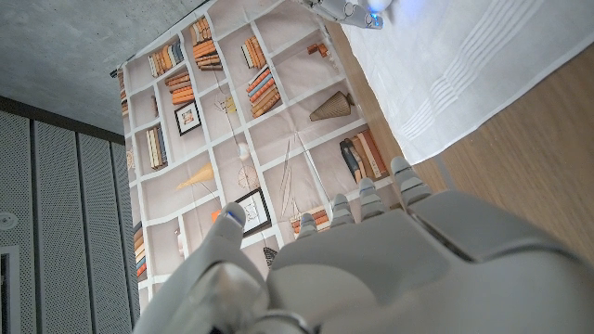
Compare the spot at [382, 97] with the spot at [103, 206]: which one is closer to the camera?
the spot at [382, 97]

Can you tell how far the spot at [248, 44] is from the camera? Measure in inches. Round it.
29 inches

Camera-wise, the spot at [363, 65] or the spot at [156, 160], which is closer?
the spot at [363, 65]

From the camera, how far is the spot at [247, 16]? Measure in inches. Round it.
30 inches

